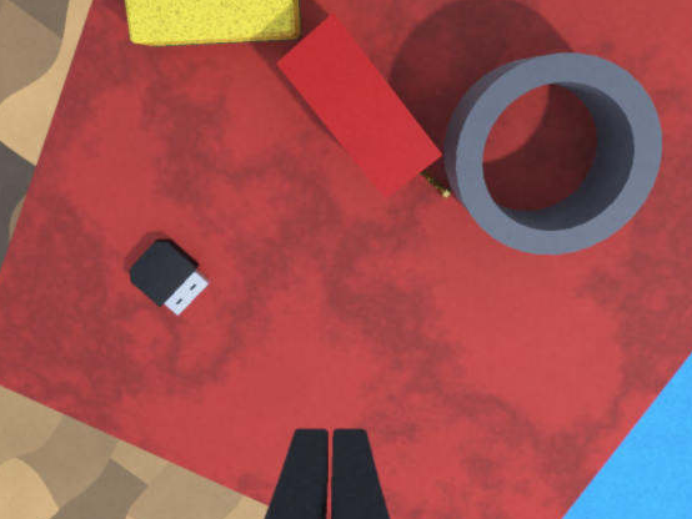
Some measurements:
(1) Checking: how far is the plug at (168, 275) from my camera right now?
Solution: About 35.5 cm
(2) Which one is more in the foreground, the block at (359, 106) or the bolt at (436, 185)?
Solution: The block
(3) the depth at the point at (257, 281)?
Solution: About 36.4 cm
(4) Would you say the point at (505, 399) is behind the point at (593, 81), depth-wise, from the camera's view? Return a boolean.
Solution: True
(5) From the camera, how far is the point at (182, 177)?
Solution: About 34.5 cm
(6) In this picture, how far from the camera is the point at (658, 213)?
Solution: About 34.2 cm
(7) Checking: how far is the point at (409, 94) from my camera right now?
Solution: About 32.6 cm
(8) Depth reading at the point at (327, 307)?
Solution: About 36.8 cm
